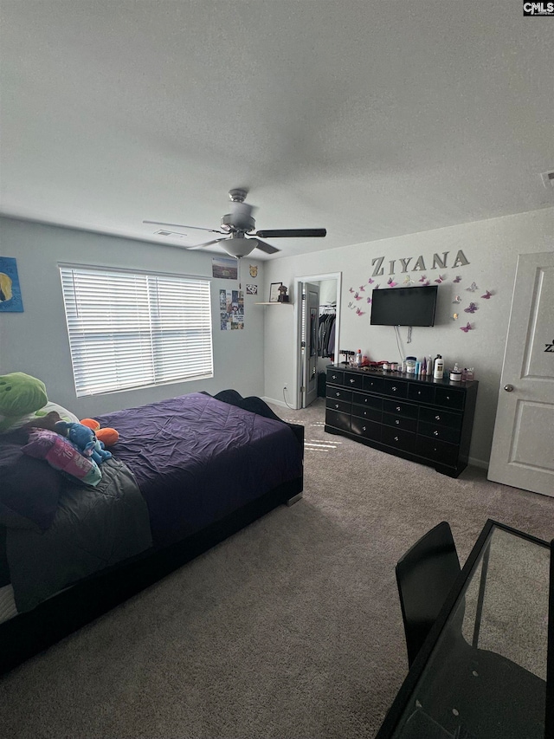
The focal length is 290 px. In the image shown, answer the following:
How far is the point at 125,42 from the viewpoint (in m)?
1.03

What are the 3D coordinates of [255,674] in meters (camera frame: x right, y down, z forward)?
(-0.09, 1.34, 1.28)

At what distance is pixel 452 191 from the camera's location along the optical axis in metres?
2.19

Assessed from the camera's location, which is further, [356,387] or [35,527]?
[356,387]

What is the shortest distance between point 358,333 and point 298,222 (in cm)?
170

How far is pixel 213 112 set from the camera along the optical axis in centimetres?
138

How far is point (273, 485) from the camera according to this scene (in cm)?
222

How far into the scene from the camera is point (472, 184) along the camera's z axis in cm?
207

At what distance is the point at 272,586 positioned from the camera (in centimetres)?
170

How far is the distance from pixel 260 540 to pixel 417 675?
4.77 ft

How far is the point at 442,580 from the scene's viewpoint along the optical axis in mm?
1071

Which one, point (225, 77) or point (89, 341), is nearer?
point (225, 77)

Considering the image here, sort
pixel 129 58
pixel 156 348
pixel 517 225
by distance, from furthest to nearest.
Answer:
1. pixel 156 348
2. pixel 517 225
3. pixel 129 58

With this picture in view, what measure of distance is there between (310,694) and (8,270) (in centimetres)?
390

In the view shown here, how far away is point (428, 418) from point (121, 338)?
368 cm

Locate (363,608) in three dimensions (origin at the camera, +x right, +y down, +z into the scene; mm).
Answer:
(465, 1290, 1570)

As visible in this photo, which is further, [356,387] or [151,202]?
[356,387]

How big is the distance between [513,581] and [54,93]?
10.9 ft

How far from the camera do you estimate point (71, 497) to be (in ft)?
4.85

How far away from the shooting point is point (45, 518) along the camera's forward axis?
4.28 ft

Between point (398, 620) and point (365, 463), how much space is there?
1.64 metres

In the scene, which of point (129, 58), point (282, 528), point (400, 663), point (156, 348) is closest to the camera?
point (129, 58)

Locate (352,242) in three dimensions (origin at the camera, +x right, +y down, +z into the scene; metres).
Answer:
(0.97, -1.63, 3.72)
